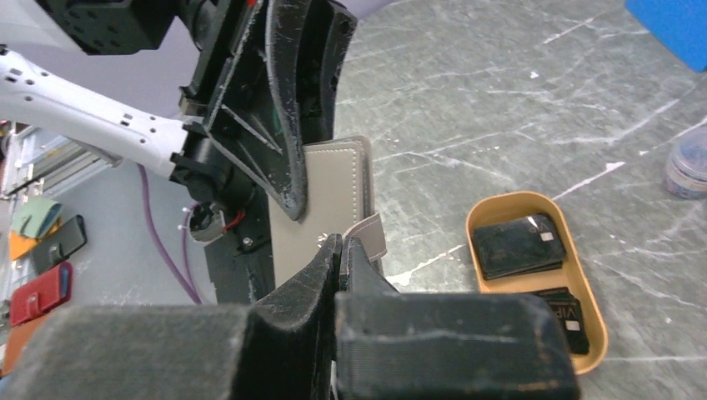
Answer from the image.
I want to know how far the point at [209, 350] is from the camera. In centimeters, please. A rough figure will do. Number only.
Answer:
3
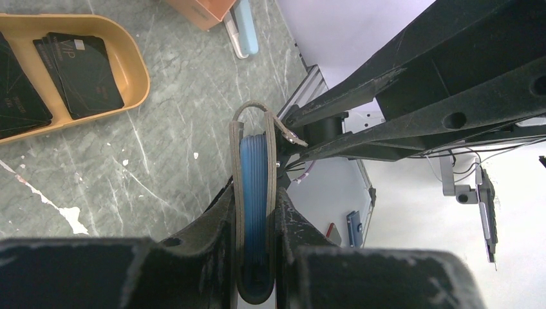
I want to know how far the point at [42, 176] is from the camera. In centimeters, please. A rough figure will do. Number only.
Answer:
28
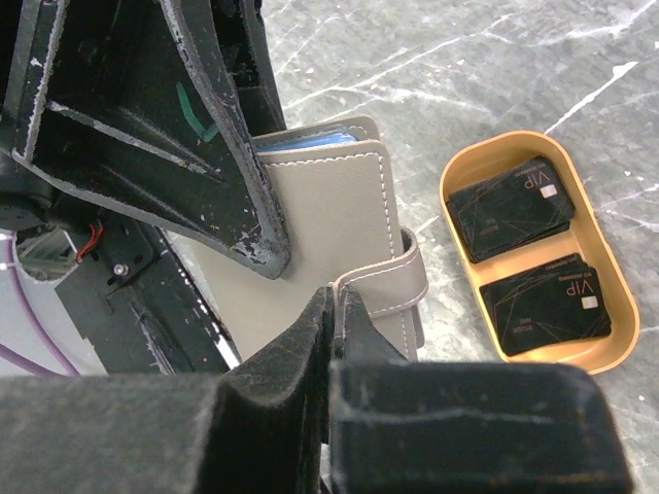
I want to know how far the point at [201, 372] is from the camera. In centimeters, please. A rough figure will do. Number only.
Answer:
43
